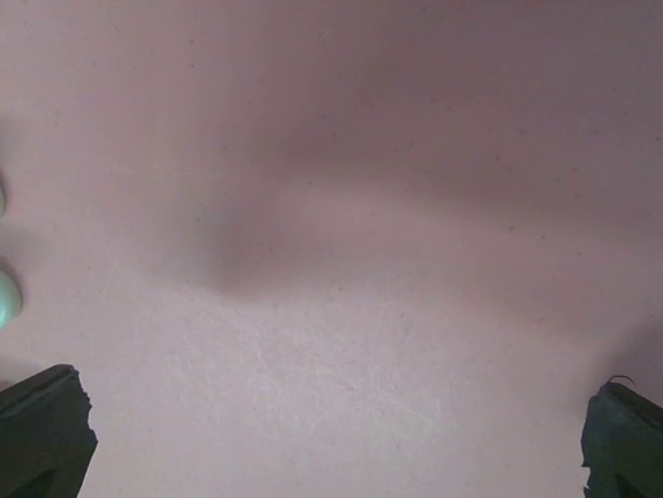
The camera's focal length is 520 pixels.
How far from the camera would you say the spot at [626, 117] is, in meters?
Approx. 0.083 meters.
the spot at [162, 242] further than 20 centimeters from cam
No.
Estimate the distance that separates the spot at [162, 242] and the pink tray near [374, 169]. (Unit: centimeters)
Approx. 5.1 centimeters.
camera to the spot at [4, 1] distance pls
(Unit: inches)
Approx. 4.2 inches.
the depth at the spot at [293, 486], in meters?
Approx. 0.127 meters.
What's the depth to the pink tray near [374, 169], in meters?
Approx. 0.097 meters.
